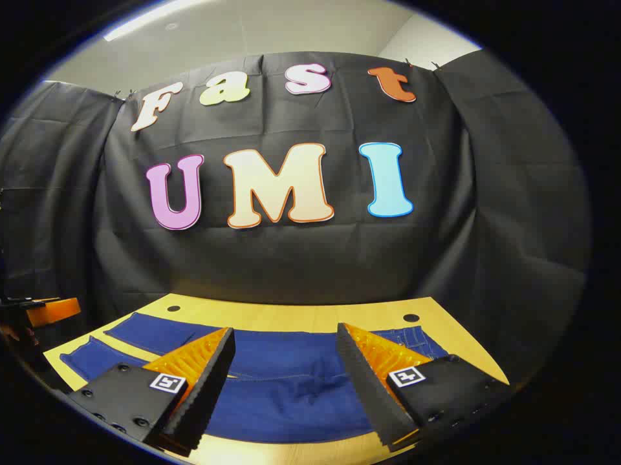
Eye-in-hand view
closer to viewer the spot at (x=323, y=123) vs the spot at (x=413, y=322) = spot at (x=413, y=322)
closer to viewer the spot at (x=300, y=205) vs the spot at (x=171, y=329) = spot at (x=171, y=329)
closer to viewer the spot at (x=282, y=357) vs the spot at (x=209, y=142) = spot at (x=282, y=357)
